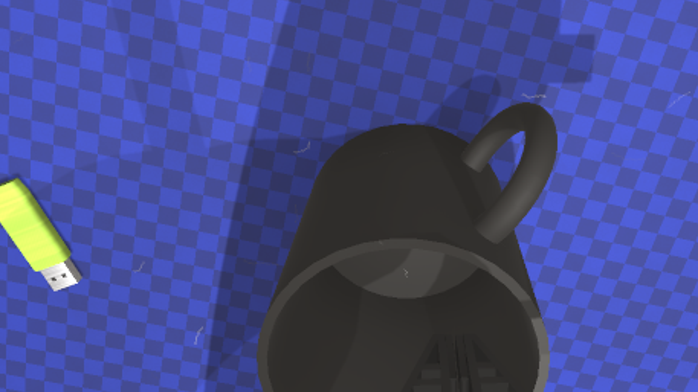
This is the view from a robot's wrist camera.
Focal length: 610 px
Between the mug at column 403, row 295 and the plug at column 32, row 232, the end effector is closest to the mug.
